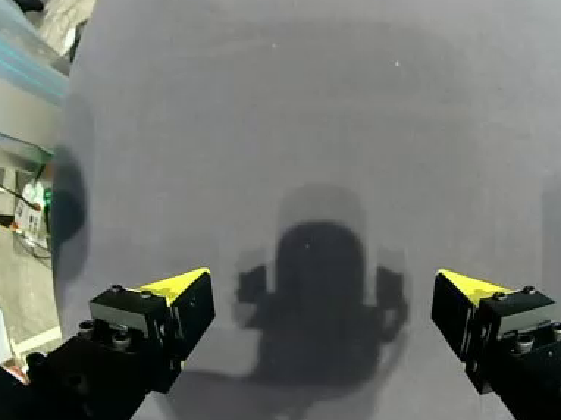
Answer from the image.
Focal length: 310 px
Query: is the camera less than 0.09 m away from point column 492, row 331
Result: Yes.
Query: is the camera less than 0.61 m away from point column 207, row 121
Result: Yes.
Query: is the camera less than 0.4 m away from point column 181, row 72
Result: Yes.
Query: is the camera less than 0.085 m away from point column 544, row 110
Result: No.
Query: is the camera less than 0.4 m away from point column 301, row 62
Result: Yes.
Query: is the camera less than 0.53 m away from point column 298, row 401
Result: Yes.
